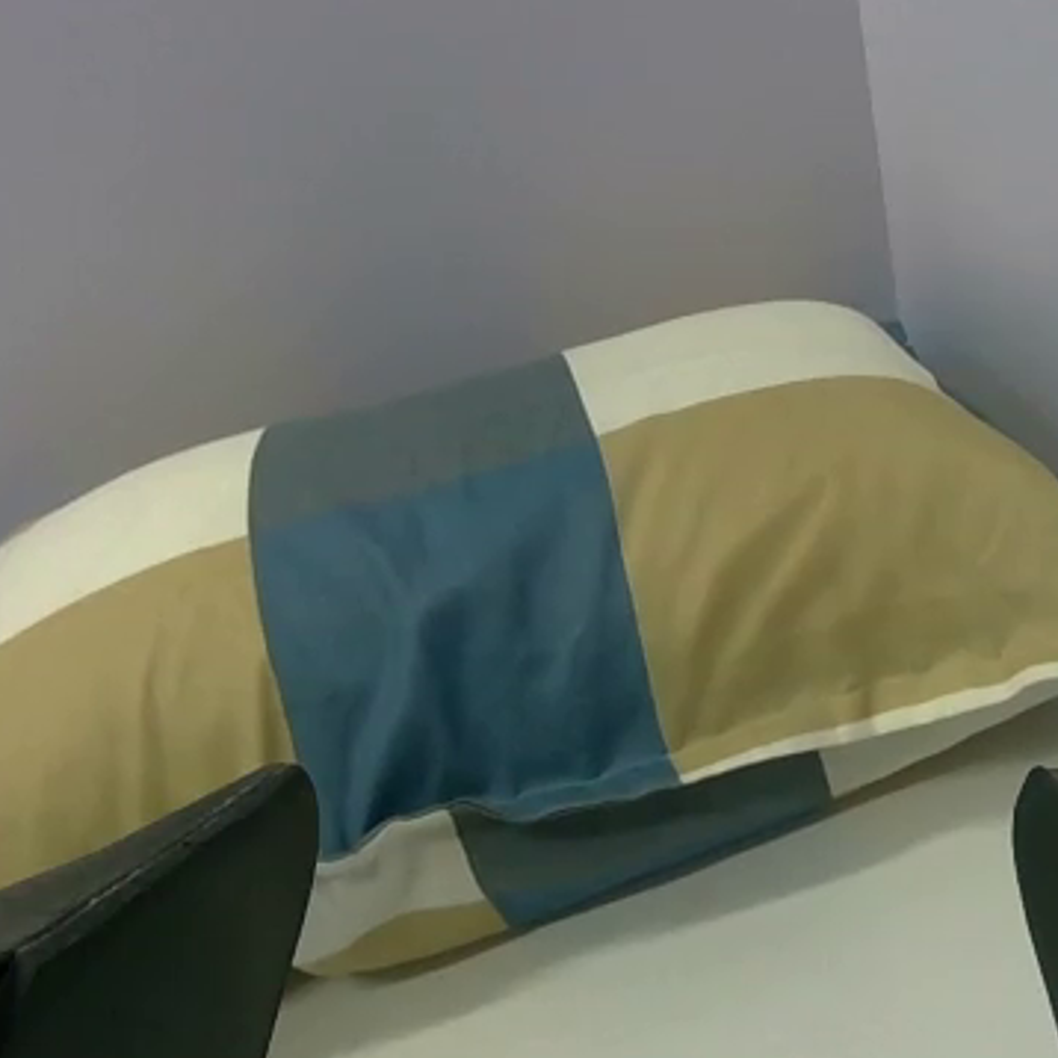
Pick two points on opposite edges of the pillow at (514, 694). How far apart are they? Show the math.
Actual size ≈ 25.8 cm
Opposite edges: (432, 394), (572, 907)
Apparent size = sqrt((572 - 432)^2 + (907 - 394)^2) = 532 px
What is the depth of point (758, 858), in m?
0.551
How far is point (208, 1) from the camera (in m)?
0.603
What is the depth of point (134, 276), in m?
0.680
